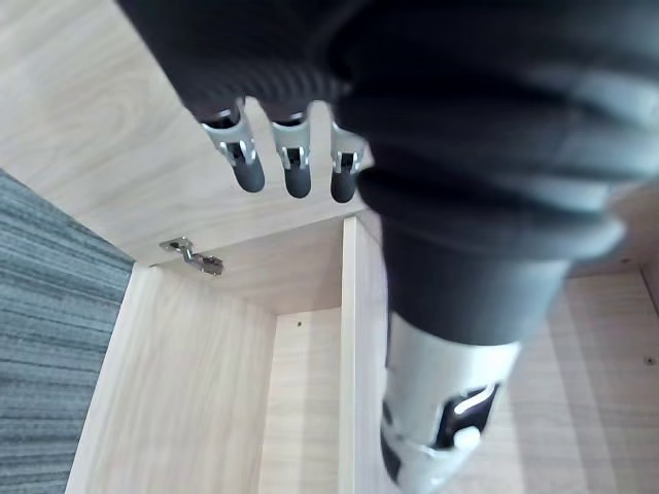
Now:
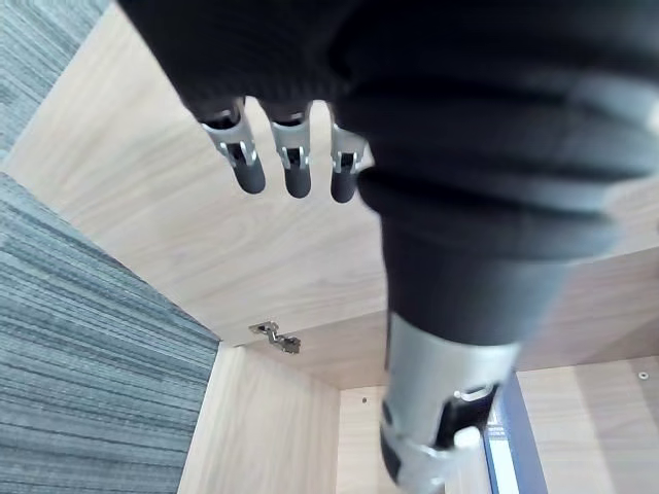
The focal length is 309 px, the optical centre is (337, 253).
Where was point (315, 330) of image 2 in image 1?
[236, 248]
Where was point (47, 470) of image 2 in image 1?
out of view
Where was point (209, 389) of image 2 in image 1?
[122, 311]
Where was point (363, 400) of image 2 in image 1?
[299, 324]
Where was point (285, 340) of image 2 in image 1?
[204, 259]
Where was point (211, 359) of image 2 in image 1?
[124, 280]
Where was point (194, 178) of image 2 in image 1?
[43, 34]
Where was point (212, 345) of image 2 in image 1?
[125, 265]
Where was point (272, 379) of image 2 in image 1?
[196, 302]
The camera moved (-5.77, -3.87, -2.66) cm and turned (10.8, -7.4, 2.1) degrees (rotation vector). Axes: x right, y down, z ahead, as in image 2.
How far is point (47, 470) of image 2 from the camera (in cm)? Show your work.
Match in image 1: out of view, so can't triangulate
Depth by eye ≈ 38.2 cm
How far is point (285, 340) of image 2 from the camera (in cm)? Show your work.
Match in image 1: (204, 259)
Lens distortion: small
Without the rotation = (204, 259) rotated by (-10.8, 7.4, -2.1) degrees = (248, 321)
Parallax in x = 248 − 285 = -37 px
Pixels from centre = 248 − 337 = -89 px
Depth = (focal length × move right − pixels from centre × move ahead) / parallax = (309 × (-5.77) − (-89) × (-2.66)) / (-37) = (-1782.93 − 236.74) / (-37) = -2019.67 / (-37) = 54.6 cm
